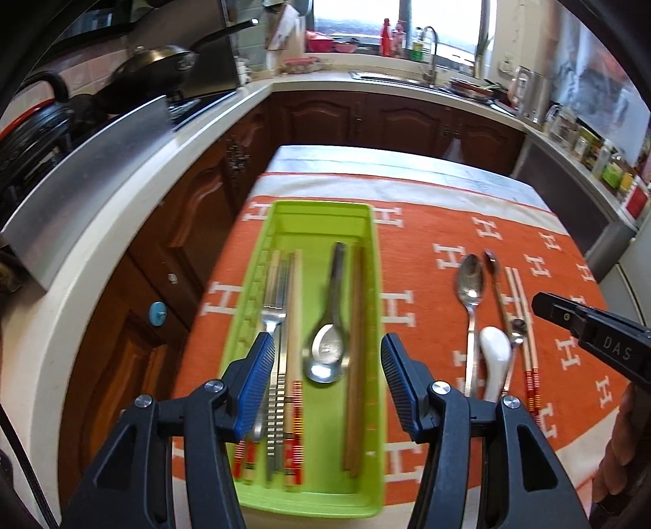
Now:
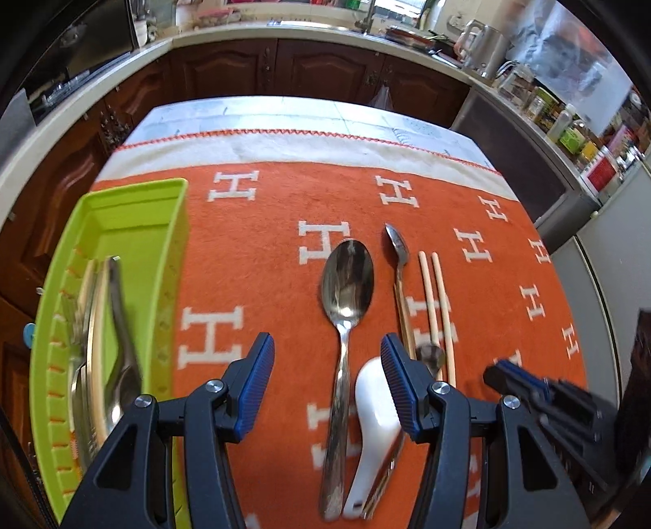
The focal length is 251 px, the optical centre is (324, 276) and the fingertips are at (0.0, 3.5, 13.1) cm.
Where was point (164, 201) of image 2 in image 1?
[349, 217]
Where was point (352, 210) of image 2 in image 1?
[463, 239]
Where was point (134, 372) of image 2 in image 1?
[341, 326]
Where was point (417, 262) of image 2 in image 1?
[505, 273]
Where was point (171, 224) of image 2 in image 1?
[374, 232]
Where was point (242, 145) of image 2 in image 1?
[381, 188]
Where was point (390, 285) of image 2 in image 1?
[491, 286]
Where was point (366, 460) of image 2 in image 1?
[491, 386]
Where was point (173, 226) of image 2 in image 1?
[374, 233]
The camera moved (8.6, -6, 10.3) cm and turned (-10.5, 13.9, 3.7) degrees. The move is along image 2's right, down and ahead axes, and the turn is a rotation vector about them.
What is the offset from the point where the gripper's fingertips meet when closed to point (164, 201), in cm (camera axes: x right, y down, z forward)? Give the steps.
Match in image 1: (349, 217)
Lens distortion: too large to triangulate
Depth by eye ≈ 16.8 cm
Right of the camera ≈ -13.1 cm
Down from the camera ≈ -6.2 cm
Offset = (right, down, depth) − fingertips = (-13.1, -6.2, 16.8) − (0.0, 3.5, 13.1) = (-13.1, -9.7, 3.7) cm
Is that point where the fingertips would close? no
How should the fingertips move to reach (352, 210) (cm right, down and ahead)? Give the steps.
Match in image 1: (463, 239)
Lens distortion: too large to triangulate
Depth by eye ≈ 23.5 cm
Right of the camera = (x − centre x) × depth / focal length = (352 − 324) × 23.5 / 251 = 2.6 cm
Down from the camera = (y − centre y) × depth / focal length = (210 − 276) × 23.5 / 251 = -6.2 cm
Offset = (right, down, depth) − fingertips = (2.6, -6.2, 23.5) − (0.0, 3.5, 13.1) = (2.6, -9.7, 10.4) cm
Is that point where the fingertips would close? no
